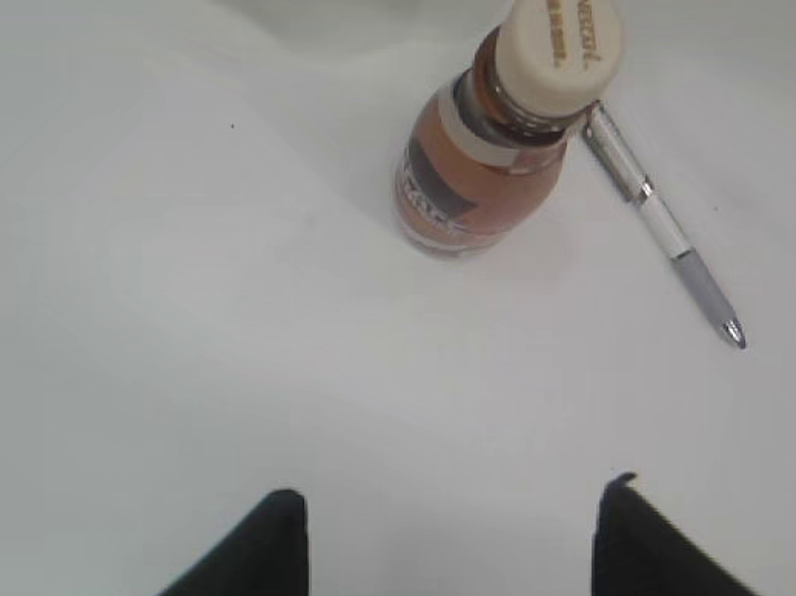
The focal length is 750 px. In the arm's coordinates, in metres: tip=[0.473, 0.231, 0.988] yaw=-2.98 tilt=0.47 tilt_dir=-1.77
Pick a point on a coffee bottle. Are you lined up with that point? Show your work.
Coffee bottle: pixel (492, 146)
Going straight down, the gripper lands at: (359, 446)
Gap right in the picture: about 0.032 m
Gap up in the picture: about 0.101 m
Picture right, in the arm's axes = (cos(yaw), sin(yaw)) = (cos(-2.98), sin(-2.98)) = (-0.987, -0.161)
Picture up, in the arm's axes = (-sin(yaw), cos(yaw)) = (0.161, -0.987)
Move = gap right * picture right + gap up * picture up = 0.032 * (-0.987, -0.161) + 0.101 * (0.161, -0.987) = (-0.015, -0.105) m
Target = tip + move = (0.473, 0.231) + (-0.015, -0.105) = (0.458, 0.126) m
Length of the move = sqrt((-0.015)^2 + (-0.105)^2) = 0.106 m
Lined up (within 0.02 m)? 0.106 >= 0.02, so no
